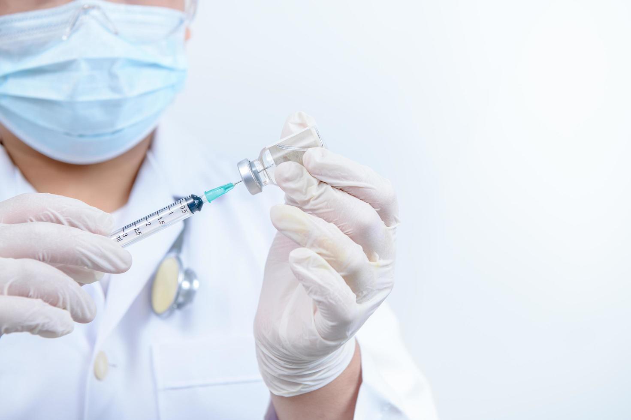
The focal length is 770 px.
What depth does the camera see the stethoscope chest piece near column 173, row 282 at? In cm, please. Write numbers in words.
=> Fifty-nine centimetres
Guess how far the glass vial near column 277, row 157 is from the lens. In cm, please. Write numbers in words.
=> Forty-six centimetres
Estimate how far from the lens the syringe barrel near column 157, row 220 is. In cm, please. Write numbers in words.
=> Forty-eight centimetres
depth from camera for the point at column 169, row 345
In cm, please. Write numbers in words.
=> Fifty-nine centimetres
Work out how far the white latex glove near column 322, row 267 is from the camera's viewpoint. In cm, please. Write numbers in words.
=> Forty-four centimetres
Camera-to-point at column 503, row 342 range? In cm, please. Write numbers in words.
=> Seventy-five centimetres
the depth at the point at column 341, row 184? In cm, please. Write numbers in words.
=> Forty-six centimetres
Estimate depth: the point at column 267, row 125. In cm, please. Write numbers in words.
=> Seventy-six centimetres
